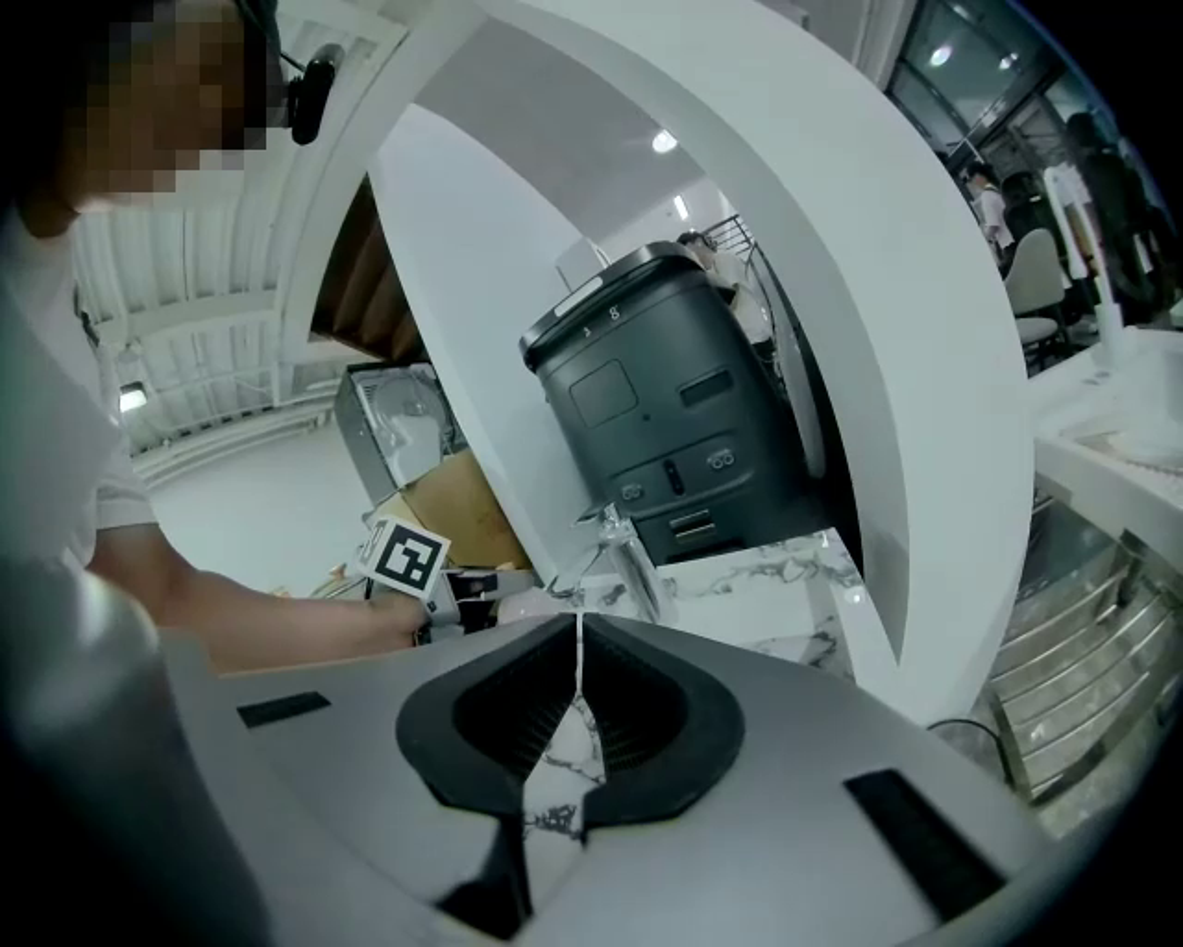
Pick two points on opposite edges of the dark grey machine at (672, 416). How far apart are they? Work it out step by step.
Real size ≈ 50.8 cm
Opposite edges: (579, 464), (762, 372)
Apparent size = √((762 - 579)² + (464 - 372)²) = 205 px
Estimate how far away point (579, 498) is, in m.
1.024
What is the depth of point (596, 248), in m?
1.503
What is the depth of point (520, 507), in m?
0.805
